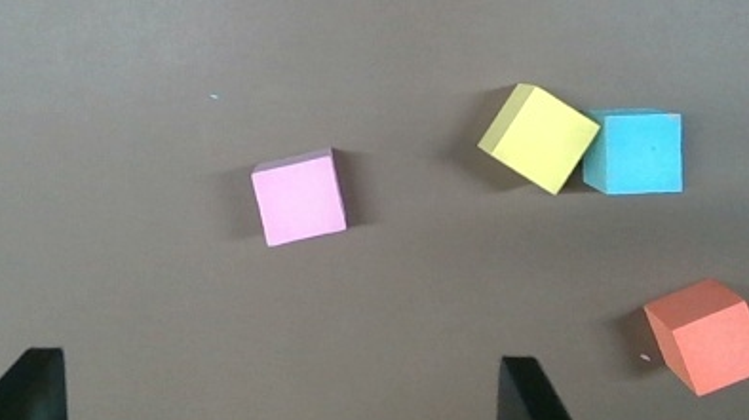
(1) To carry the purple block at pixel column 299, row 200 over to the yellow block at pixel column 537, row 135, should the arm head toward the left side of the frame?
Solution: no
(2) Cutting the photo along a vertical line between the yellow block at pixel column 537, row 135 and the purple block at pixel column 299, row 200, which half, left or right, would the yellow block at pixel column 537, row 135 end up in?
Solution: right
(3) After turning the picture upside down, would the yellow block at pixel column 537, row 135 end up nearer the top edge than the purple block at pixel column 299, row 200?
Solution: no
